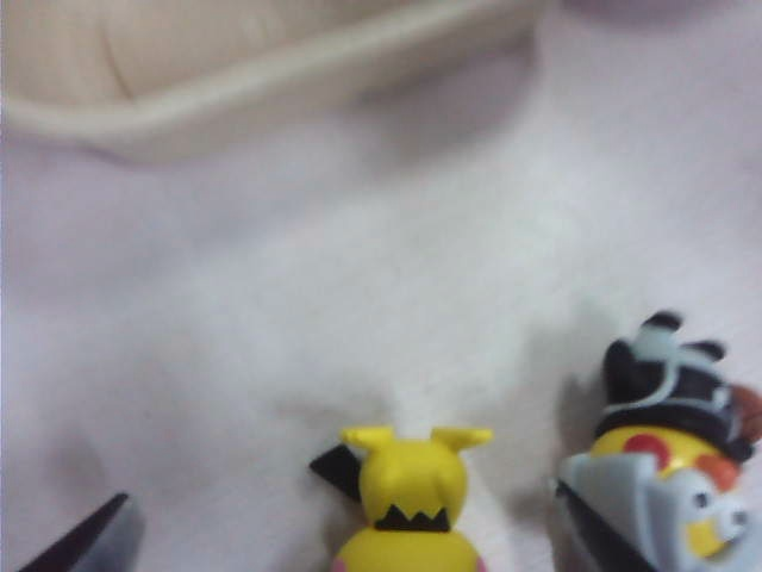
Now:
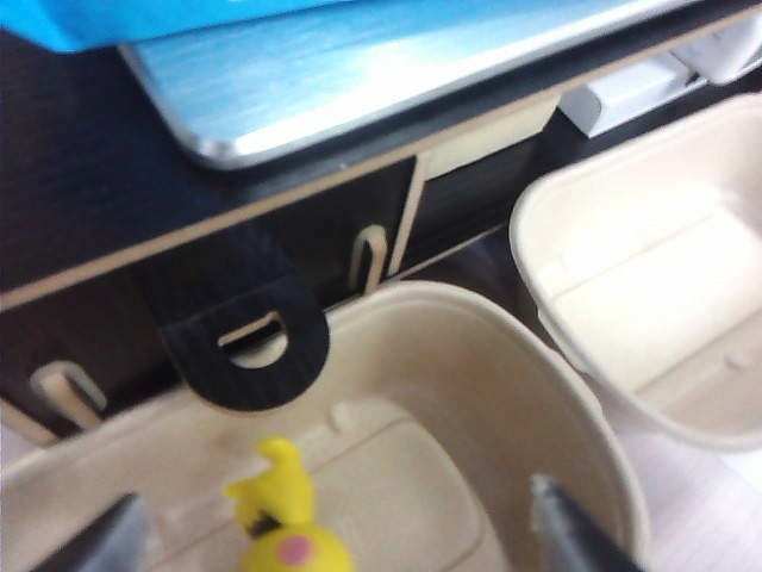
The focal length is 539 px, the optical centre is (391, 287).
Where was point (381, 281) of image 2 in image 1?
out of view
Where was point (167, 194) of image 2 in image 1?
out of view
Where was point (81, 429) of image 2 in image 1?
out of view
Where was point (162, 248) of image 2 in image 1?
out of view
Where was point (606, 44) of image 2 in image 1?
out of view
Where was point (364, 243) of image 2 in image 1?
out of view
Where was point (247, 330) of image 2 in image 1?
out of view
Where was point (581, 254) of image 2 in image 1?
out of view
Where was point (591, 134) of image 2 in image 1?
out of view
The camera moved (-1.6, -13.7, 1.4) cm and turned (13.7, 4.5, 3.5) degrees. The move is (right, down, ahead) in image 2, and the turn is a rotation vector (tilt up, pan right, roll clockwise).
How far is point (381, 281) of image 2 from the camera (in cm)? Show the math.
Match in image 1: out of view, so can't triangulate
Depth by eye ≈ 16.8 cm
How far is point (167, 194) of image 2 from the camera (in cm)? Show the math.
Match in image 1: out of view, so can't triangulate
Depth by eye ≈ 9.8 cm
